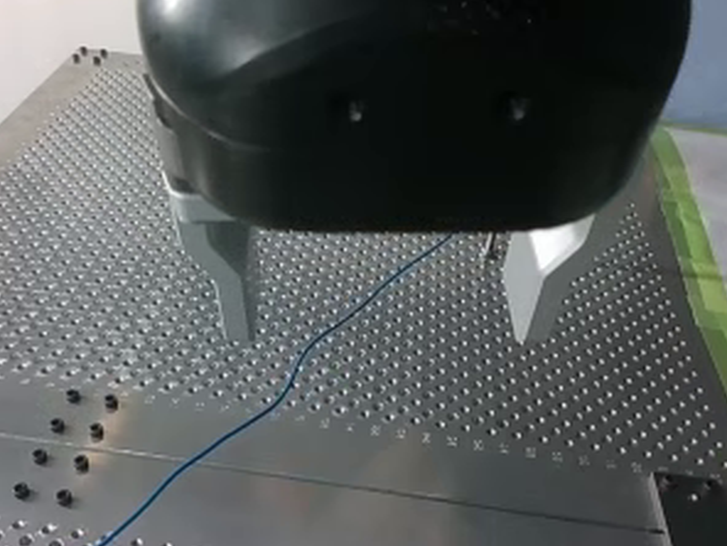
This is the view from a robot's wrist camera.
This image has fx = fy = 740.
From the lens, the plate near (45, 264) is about 27.6 in away.
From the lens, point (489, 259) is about 30.5 in away.
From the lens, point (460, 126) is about 3.4 in away.
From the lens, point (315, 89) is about 3.2 in away.
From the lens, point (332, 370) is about 24.6 in away.
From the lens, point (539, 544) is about 20.2 in away.
